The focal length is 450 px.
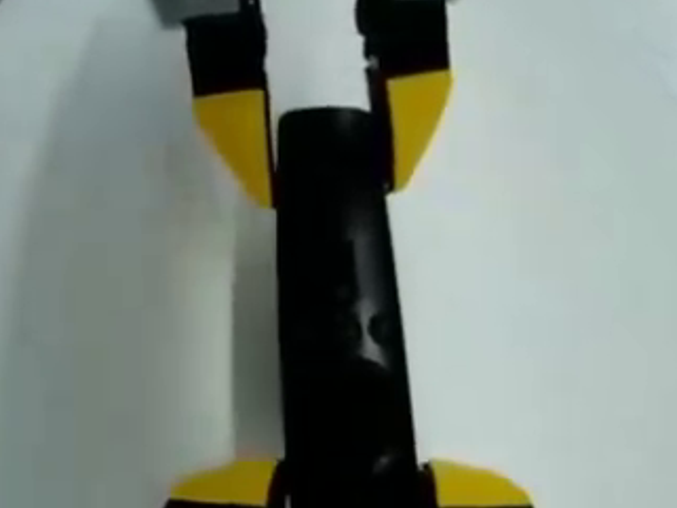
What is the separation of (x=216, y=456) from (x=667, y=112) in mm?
381

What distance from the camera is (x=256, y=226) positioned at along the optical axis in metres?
0.20

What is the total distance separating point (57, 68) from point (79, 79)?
26mm

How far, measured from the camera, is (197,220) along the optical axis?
0.20 metres

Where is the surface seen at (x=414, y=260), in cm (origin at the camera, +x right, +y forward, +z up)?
(3.5, 20.5, -0.3)

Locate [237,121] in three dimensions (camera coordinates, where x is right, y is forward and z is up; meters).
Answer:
(-0.028, 0.119, 0.037)

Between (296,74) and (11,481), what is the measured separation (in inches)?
10.40

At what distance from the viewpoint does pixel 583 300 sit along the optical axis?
8.03 inches

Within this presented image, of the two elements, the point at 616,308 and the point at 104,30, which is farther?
the point at 104,30

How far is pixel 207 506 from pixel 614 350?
20.5 cm

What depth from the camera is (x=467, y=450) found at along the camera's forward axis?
0.567ft

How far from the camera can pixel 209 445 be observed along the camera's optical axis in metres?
0.17

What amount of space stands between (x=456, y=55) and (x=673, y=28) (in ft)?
1.03

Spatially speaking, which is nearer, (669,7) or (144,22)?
(144,22)

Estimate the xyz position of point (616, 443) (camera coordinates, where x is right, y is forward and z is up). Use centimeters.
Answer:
(13.7, 17.6, -9.5)

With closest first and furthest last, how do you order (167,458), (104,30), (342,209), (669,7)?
1. (342,209)
2. (167,458)
3. (104,30)
4. (669,7)

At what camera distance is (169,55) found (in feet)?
0.80

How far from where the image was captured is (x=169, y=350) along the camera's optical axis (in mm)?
179

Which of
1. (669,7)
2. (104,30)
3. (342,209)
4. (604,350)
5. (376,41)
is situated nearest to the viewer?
(376,41)

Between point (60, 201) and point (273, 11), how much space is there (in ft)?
0.59

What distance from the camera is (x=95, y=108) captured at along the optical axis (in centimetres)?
22.5

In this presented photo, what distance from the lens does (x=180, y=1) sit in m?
0.10

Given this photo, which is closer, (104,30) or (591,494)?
(591,494)
